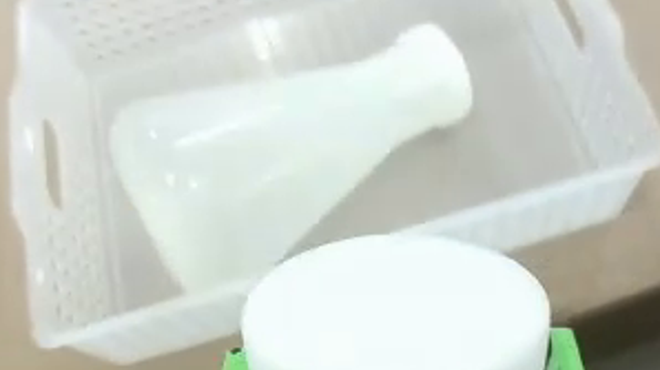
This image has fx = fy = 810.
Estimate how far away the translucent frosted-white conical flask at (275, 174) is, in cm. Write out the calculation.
Physical span ≈ 18.6 cm
Edges: (136, 212), (452, 126)
Span in pixels = √((452 − 136)² + (212 − 126)²) = 327 px
Depth = focal length × physical span ÷ span in pixels = 810 × 18.6 ÷ 327 = 46.1 cm
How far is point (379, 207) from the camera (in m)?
0.45
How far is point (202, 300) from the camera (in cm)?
36.5
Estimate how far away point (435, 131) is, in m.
0.47
